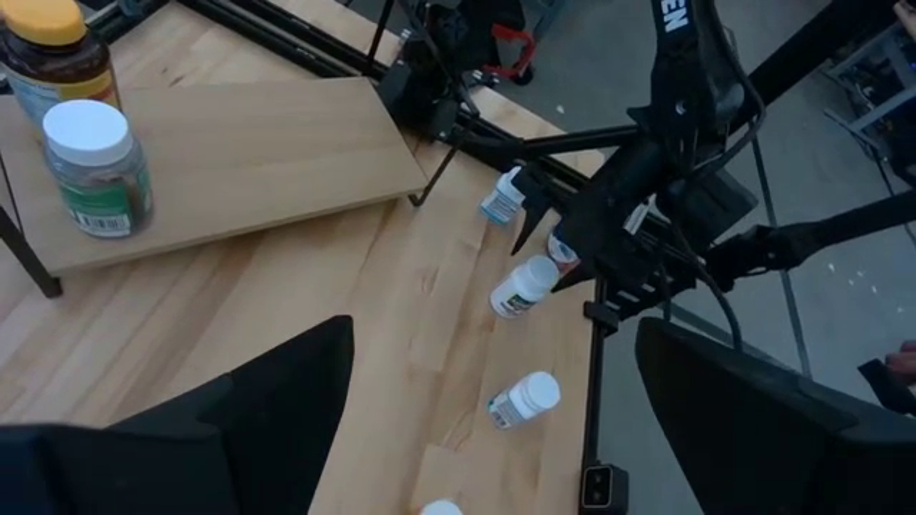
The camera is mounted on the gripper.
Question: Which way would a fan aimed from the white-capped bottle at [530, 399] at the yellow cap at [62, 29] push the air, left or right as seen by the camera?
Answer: left

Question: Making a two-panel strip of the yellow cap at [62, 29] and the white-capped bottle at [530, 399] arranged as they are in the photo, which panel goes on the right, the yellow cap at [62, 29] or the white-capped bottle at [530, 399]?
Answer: the white-capped bottle

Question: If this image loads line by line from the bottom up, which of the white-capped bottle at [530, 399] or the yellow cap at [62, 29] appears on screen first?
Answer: the white-capped bottle

